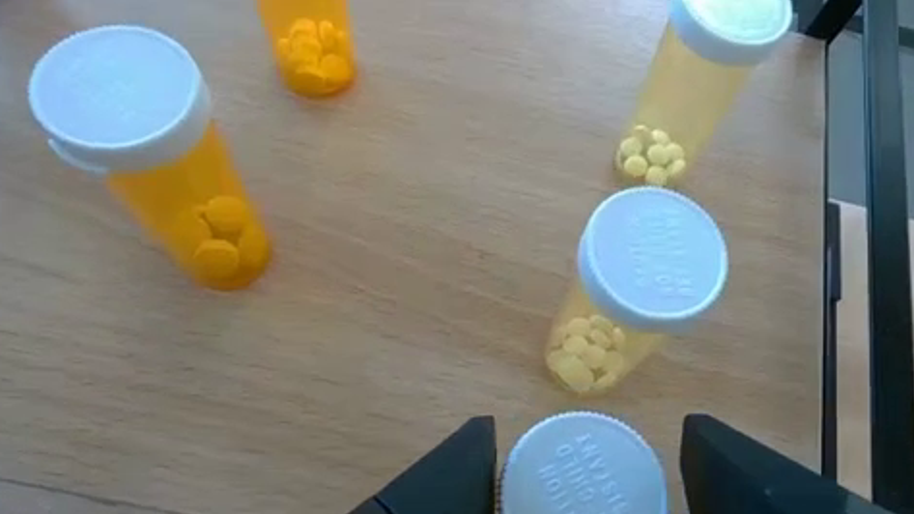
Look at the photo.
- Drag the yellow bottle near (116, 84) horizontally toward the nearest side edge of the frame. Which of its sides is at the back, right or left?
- Right
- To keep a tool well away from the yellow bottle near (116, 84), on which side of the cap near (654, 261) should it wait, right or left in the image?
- Right
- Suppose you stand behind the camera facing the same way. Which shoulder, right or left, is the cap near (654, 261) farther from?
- Left
